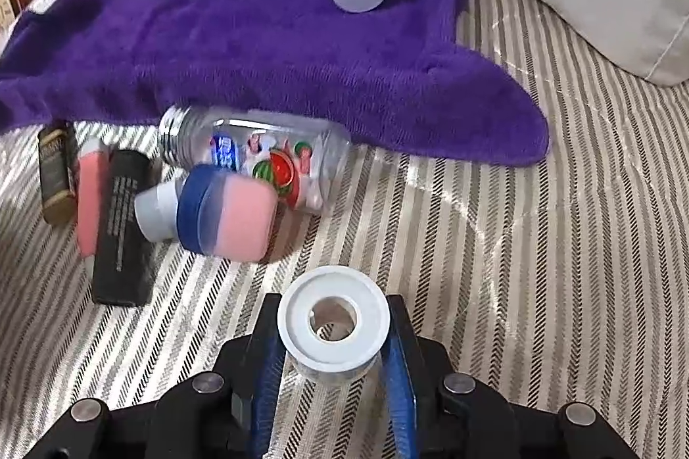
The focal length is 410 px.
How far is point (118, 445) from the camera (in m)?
0.06
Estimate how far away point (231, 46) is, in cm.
23.1
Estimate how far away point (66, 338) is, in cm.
14.8
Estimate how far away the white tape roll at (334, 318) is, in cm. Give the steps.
Real span ≈ 2.7 cm
Opposite edges: (286, 348), (385, 299)
Span in pixels = √((385 − 286)² + (348 − 299)²) = 110 px
Distance = focal length × real span ÷ span in pixels = 410 × 2.7 ÷ 110 = 10.1 cm
